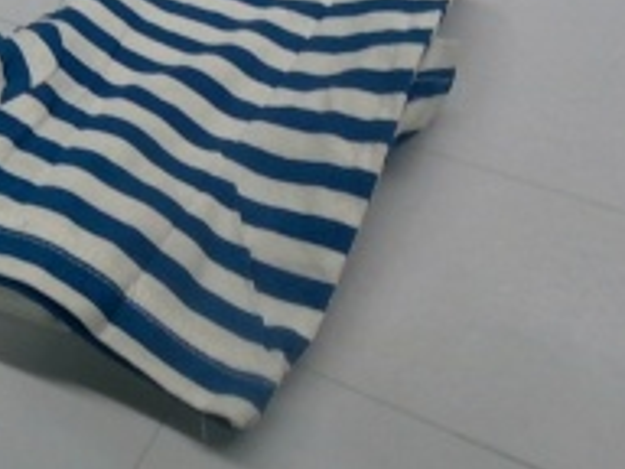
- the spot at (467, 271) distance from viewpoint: 22.8 centimetres
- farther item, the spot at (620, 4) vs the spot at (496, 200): The spot at (620, 4)
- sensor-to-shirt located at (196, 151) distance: 23.7 centimetres
